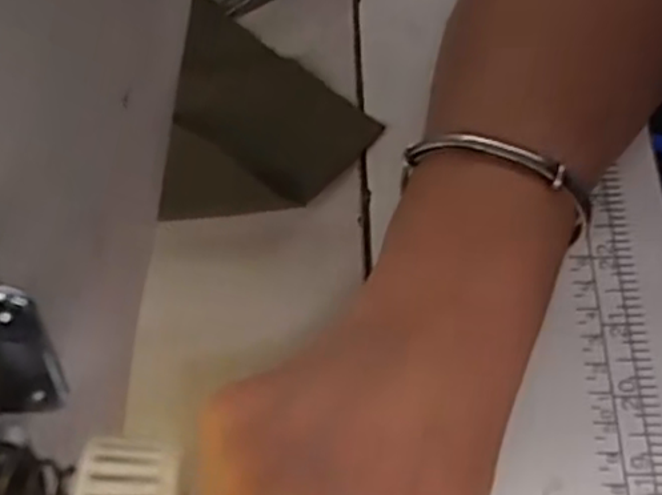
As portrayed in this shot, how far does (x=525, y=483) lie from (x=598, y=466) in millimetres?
25

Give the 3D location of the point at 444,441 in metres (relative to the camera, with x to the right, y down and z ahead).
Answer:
(0.030, 0.052, 0.229)

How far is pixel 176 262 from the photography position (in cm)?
31.2

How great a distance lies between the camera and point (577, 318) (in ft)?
0.989

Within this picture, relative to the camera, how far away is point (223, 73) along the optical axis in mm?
347

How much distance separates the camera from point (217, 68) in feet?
1.136

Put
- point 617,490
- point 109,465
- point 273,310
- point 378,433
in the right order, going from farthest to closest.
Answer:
point 273,310, point 617,490, point 378,433, point 109,465

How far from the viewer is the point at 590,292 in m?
0.305

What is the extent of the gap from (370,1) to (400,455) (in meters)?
0.205

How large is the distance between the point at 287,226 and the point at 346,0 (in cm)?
11.3

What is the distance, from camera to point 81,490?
7.1 centimetres

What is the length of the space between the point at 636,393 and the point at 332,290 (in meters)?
0.110

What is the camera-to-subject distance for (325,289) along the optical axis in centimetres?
31.0

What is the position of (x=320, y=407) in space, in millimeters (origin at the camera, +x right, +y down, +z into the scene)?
(-3, 44, 229)

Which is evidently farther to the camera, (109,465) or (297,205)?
(297,205)

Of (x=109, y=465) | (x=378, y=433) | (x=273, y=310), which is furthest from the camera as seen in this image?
(x=273, y=310)

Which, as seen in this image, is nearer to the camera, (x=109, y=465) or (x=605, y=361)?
(x=109, y=465)

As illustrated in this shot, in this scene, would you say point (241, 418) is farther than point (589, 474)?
No

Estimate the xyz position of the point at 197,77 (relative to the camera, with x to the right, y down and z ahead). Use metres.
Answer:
(-0.055, -0.071, 0.342)

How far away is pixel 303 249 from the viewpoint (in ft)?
1.032

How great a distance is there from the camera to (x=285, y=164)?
319 mm

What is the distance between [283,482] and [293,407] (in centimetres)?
2.2

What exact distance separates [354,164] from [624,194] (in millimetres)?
100
